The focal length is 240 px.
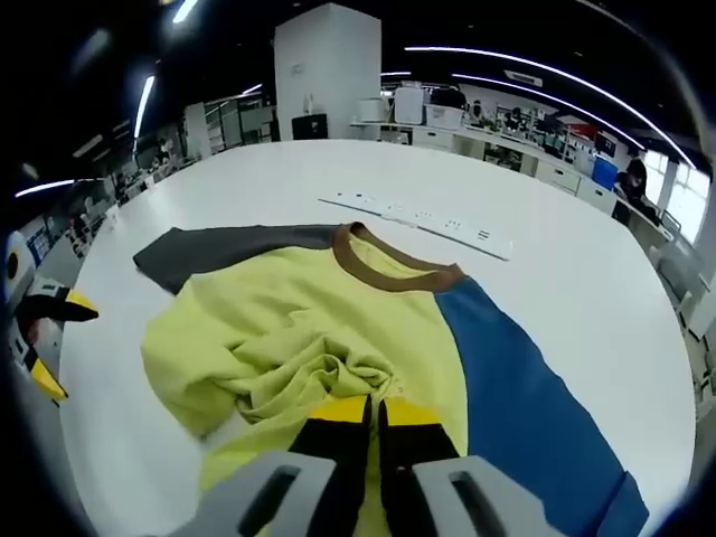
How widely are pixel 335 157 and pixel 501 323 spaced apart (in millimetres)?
641

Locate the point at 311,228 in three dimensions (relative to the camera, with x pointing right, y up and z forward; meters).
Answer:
(-0.071, 0.074, 0.277)

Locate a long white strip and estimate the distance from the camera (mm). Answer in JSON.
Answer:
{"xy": [420, 218], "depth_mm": 305}

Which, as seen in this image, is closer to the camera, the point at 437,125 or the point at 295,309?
the point at 295,309

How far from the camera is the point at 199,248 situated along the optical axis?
26.0 cm

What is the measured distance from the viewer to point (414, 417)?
0.288 feet

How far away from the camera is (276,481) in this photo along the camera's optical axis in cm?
4.5

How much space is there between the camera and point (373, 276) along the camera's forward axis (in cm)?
20.7

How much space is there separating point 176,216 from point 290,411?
21.07 inches

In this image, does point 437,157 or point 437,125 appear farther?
point 437,125

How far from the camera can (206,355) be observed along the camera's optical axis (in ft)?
0.38

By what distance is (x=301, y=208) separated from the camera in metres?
0.34

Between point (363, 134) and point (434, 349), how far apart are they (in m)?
2.83

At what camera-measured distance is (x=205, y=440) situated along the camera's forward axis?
0.10m

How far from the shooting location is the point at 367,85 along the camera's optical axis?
6.764 ft

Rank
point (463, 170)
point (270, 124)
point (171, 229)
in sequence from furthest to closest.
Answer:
point (270, 124)
point (463, 170)
point (171, 229)

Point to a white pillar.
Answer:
(327,72)

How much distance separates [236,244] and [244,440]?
0.787 feet

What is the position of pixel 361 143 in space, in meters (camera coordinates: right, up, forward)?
(-0.029, 0.568, 0.798)
